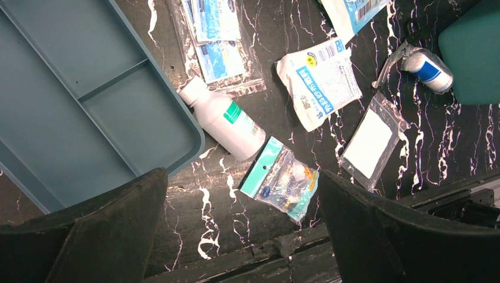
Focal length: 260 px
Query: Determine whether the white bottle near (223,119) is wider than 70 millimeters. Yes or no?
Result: no
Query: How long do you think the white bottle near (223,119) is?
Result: approx. 98 millimeters
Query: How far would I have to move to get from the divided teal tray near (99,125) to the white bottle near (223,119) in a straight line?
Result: approx. 124 millimeters
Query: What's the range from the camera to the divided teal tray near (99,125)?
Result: approx. 254 millimeters
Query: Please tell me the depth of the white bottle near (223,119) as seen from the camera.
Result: approx. 258 millimeters
